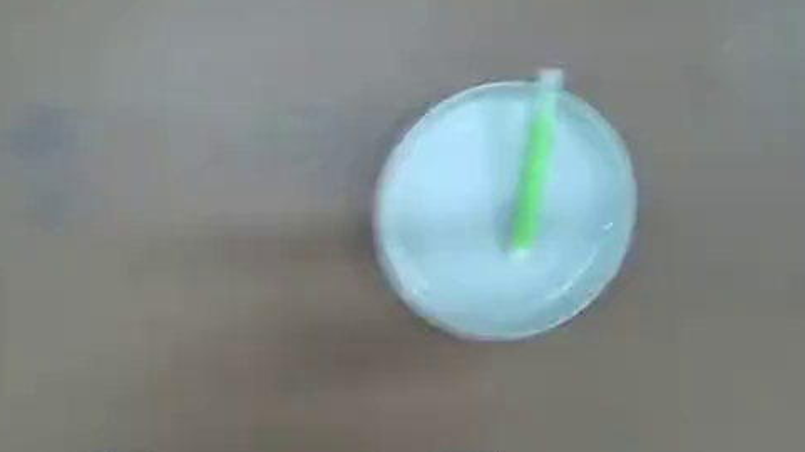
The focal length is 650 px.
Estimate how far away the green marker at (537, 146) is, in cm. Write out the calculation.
Actual span: about 12.9 cm
Edges: (519, 249), (552, 70)
Span in the image = sqrt((552 - 519)^2 + (249 - 70)^2) = 182 px
Distance = focal length * actual span / span in the image = 650 * 12.9 / 182 = 46.1 cm
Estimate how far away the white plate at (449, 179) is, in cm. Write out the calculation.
Actual span: about 19.0 cm
Edges: (374, 210), (635, 210)
Span in the image = 635 - 374 = 261 px
Distance = focal length * actual span / span in the image = 650 * 19.0 / 261 = 47.3 cm
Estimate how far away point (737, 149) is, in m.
0.48
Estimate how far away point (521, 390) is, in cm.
50.4
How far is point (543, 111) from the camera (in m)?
0.46
